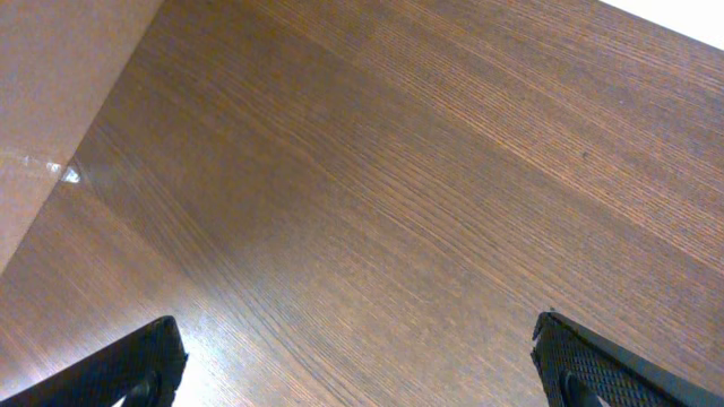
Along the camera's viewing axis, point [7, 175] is 40 cm out.
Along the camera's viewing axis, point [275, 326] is 36 cm out.
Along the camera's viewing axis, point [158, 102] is 42 cm out.
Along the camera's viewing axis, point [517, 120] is 32 cm out.
